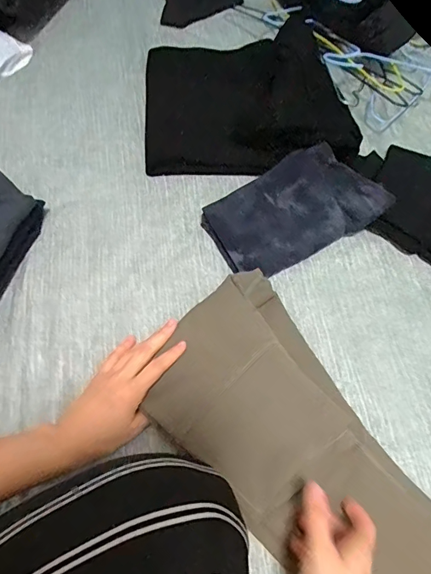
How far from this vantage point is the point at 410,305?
0.541 m

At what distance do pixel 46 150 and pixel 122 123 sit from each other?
124 millimetres

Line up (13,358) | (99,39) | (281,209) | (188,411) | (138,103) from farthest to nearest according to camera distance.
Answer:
(99,39)
(138,103)
(281,209)
(13,358)
(188,411)

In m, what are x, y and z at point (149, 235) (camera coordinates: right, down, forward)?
(-0.089, -0.071, 0.583)

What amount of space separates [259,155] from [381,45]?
0.877 feet

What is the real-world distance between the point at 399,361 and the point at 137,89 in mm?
583

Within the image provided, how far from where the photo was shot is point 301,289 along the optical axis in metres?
0.548

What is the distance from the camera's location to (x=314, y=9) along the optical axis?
727 millimetres

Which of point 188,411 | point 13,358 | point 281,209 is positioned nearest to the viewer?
point 188,411

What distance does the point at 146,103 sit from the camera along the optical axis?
685 mm

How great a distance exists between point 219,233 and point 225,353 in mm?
168

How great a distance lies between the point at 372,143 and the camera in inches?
25.50

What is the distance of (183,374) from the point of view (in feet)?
1.555

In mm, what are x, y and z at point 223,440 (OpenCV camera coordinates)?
(9, 160, 446)

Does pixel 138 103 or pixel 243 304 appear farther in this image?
pixel 138 103

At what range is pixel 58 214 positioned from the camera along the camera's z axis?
597 millimetres

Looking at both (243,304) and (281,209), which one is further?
(281,209)

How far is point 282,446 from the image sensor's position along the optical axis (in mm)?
447

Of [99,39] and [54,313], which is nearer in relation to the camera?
[54,313]

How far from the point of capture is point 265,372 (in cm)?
46.9

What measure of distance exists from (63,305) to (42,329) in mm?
39

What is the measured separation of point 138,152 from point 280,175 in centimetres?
22.2

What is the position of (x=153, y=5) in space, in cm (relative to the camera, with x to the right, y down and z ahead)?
(-11.7, -53.4, 81.5)
